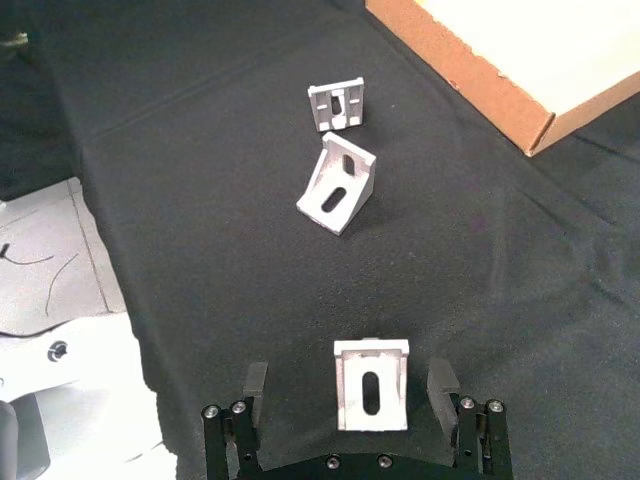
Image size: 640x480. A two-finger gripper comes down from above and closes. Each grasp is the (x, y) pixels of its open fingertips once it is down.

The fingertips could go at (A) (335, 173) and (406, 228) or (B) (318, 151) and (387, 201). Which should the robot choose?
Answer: B

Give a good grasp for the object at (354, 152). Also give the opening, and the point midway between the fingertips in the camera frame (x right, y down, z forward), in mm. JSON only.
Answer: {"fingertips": [[305, 166], [374, 212]], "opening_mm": 57, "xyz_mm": [13, -34, 257]}

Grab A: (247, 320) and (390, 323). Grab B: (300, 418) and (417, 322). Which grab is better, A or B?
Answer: B

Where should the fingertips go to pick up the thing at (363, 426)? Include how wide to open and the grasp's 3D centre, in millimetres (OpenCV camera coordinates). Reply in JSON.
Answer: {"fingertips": [[317, 389], [423, 388]], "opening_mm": 56, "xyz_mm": [27, 79, 210]}

